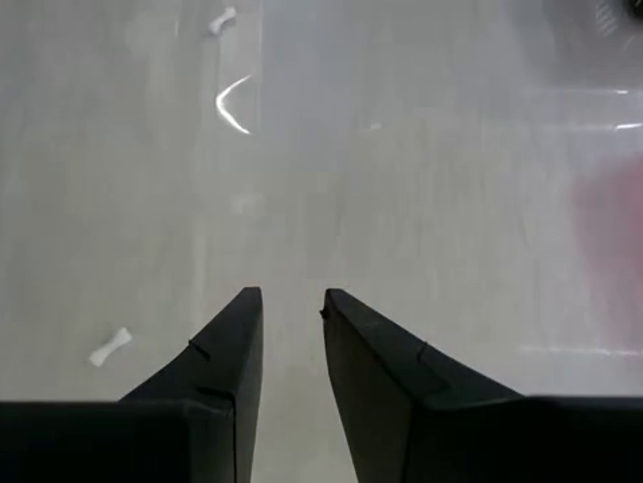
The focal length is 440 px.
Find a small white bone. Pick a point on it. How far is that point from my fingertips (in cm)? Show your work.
Where the fingertips would meet: pixel (303, 315), depth ≈ 10.9 cm
Small white bone: pixel (122, 337), depth ≈ 24.2 cm
Forward = object depth - fingertip depth = 24.2 - 10.9 = 13.3 cm
Right of the fingertips ≈ -8.8 cm
Down from the fingertips ≈ 3.5 cm
Distance = √(forward² + right² + down²) = √(13.3² + (-8.8)² + 3.5²) = 16.3 cm
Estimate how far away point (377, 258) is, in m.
0.256
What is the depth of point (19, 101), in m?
0.294
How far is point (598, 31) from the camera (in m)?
0.312
